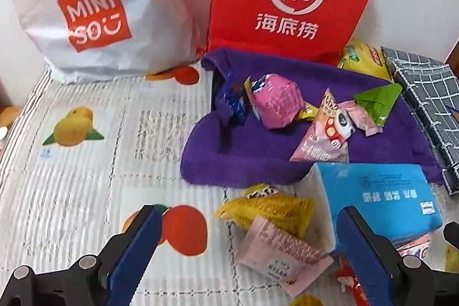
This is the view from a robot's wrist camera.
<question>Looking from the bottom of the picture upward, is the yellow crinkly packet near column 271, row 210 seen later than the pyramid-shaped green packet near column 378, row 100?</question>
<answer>no</answer>
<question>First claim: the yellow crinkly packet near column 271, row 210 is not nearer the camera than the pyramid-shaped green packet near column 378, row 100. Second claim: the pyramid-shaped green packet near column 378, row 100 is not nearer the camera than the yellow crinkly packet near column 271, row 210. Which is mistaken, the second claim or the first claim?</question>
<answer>the first claim</answer>
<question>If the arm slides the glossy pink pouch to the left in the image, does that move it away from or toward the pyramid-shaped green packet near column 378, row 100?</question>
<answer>away from</answer>
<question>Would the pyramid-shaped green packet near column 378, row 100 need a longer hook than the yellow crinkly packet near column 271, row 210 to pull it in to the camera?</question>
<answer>yes</answer>
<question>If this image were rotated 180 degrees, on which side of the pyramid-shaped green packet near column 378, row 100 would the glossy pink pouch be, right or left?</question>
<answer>right</answer>
